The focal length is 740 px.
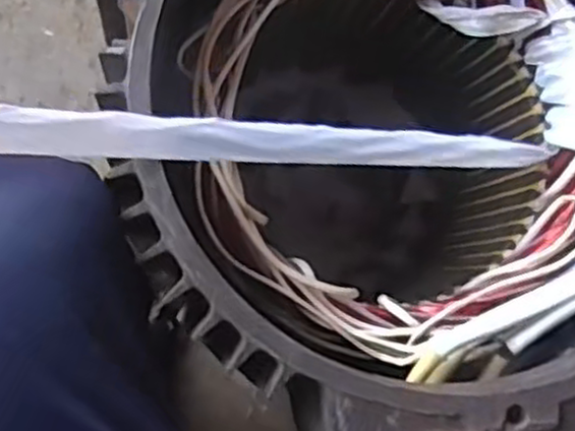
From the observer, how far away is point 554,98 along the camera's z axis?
1.851ft

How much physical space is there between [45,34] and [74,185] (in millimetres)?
555

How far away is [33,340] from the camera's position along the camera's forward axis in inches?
14.05

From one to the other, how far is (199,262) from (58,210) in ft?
0.27

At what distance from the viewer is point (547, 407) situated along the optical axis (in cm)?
42.4

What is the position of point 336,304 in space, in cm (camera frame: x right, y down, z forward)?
(2.8, 5.4, 48.7)

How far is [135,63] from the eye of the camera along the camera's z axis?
0.40 metres

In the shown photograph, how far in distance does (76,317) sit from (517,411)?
0.23m

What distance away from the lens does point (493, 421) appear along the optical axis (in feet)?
1.37

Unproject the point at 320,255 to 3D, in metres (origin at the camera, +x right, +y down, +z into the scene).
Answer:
(0.034, 0.043, 0.872)

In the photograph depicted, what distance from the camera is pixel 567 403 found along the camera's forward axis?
0.43 meters

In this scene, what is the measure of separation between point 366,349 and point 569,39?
0.845ft

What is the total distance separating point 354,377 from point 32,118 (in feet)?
0.70

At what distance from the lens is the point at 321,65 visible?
81.4cm

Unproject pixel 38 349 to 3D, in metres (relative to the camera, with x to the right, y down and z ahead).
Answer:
(-0.121, 0.065, 0.356)

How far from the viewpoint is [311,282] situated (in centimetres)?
47.9

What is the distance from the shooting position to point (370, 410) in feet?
1.35
